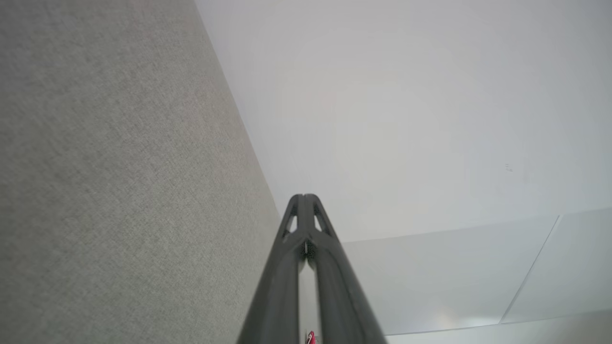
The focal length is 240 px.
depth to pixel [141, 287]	0.168 m
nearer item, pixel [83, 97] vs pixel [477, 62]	Pixel [83, 97]
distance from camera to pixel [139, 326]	0.162 m
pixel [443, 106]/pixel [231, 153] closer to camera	Pixel [231, 153]
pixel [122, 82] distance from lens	0.178 m
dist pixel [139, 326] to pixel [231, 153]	0.219 m
